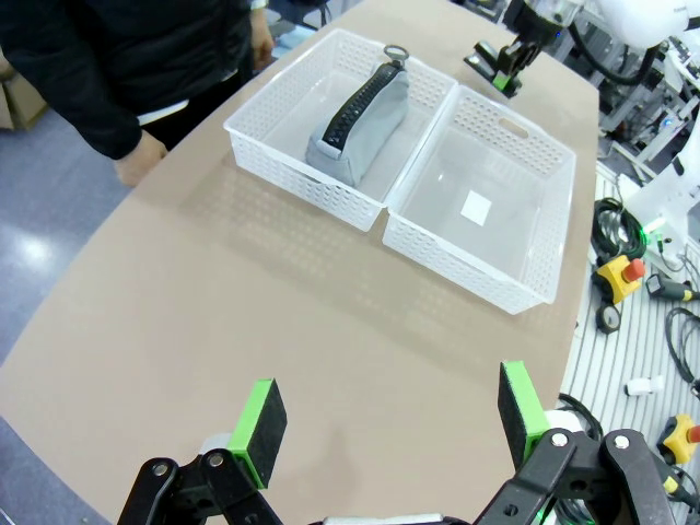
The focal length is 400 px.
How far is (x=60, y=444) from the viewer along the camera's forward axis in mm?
309

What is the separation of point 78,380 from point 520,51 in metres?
0.77

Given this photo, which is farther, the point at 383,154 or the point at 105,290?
the point at 383,154

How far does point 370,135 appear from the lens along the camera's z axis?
1.637 ft

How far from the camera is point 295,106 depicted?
1.825 ft

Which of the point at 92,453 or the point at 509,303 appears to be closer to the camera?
the point at 92,453

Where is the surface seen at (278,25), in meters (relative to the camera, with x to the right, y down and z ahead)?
(-0.300, -0.996, 1.399)

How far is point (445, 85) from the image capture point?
0.56 metres

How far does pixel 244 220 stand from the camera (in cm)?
46.3

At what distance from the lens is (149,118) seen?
591 millimetres

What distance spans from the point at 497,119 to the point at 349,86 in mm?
242

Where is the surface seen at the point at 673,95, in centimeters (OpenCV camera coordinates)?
(216.7, -116.5, 184.3)

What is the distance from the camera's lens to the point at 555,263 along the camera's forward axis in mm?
438

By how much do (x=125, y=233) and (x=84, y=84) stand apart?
21.7 cm

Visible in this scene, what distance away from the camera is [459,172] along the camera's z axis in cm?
56.1

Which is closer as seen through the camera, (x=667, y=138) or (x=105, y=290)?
(x=105, y=290)

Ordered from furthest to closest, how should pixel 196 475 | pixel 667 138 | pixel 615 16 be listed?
1. pixel 667 138
2. pixel 615 16
3. pixel 196 475

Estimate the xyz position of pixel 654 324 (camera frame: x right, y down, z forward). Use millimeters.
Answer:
(672, 124, 693)

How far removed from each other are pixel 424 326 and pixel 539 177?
34.6 centimetres

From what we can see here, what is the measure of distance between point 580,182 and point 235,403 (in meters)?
0.65

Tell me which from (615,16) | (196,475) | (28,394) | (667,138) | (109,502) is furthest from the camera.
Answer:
(667,138)

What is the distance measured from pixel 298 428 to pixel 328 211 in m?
0.26

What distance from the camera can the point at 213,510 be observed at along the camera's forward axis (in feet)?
0.30
